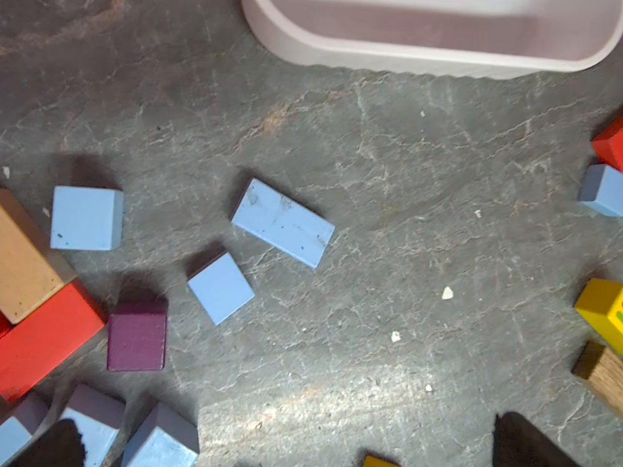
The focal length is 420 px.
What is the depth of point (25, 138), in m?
0.235
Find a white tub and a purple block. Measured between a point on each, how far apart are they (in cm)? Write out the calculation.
White tub: pixel (406, 0), depth ≈ 29.0 cm
Purple block: pixel (138, 323), depth ≈ 22.1 cm
Difference in the image plane ≈ 25.0 cm
Depth difference = 29.0 − 22.1 = 6.9 cm
Straight-line distance = √(difference in the image plane² + depth difference²) = √(25.0² + 6.9²) = 25.9 cm
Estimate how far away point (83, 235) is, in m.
0.215
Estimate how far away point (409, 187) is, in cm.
29.2
